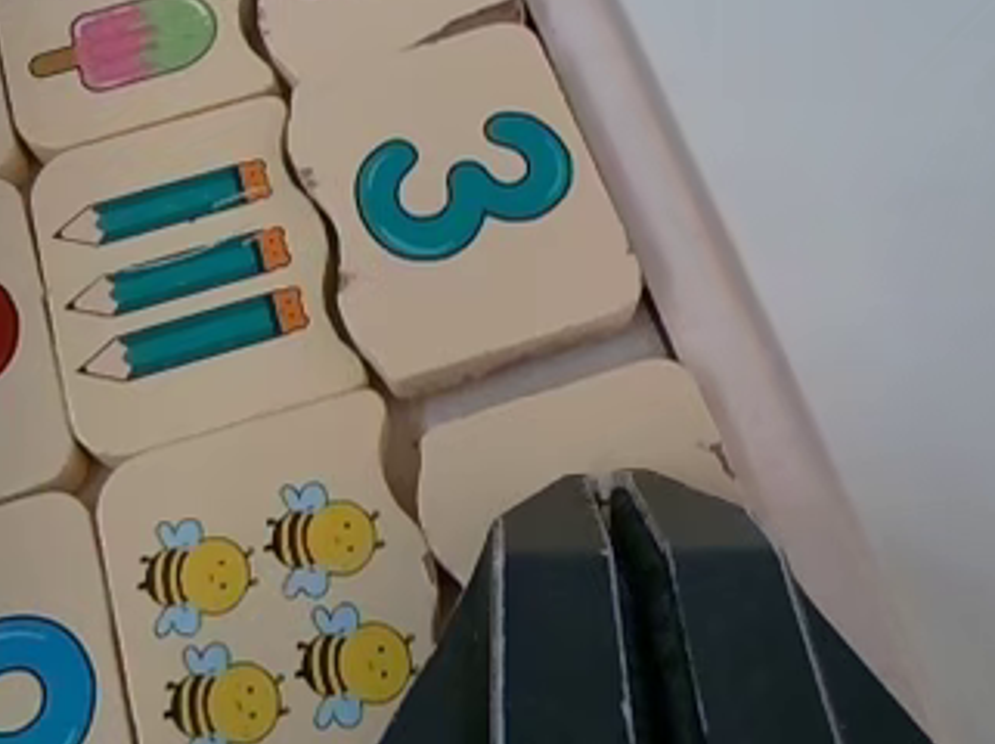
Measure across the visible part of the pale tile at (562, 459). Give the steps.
Physical span: about 2.7 cm
Endpoints: (421, 500), (707, 419)
Span in pixels = sqrt((707 - 421)^2 + (500 - 419)^2) = 297 px
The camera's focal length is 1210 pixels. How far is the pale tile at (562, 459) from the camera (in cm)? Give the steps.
Distance = focal length * physical span / span in pixels = 1210 * 2.7 / 297 = 11.0 cm
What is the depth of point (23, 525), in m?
0.11
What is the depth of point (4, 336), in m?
0.12
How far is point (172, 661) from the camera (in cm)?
10.3
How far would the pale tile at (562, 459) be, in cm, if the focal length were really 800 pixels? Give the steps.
Distance = focal length * physical span / span in pixels = 800 * 2.7 / 297 = 7.3 cm
